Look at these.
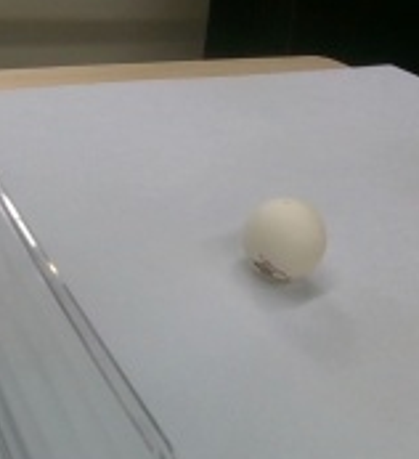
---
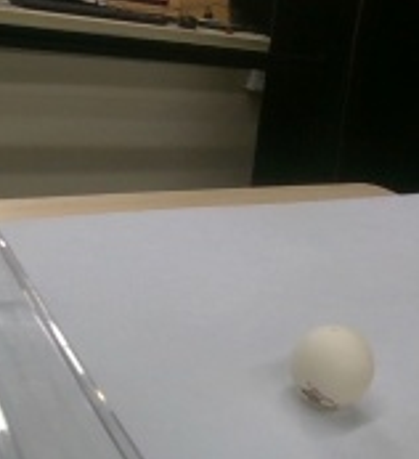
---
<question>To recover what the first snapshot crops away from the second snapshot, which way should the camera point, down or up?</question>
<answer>up</answer>
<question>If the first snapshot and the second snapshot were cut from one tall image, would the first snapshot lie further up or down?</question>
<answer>down</answer>
